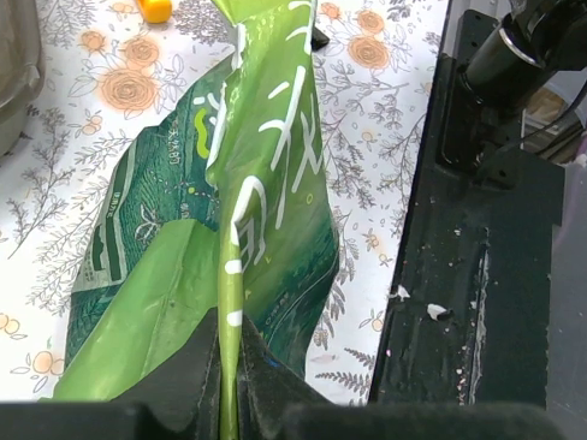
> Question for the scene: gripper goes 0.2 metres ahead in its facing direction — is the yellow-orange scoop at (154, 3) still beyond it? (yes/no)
Yes.
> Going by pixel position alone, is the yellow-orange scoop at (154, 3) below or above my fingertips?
Above.
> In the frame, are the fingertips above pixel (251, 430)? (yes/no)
Yes.
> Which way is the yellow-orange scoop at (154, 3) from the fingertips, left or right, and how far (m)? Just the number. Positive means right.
-0.065
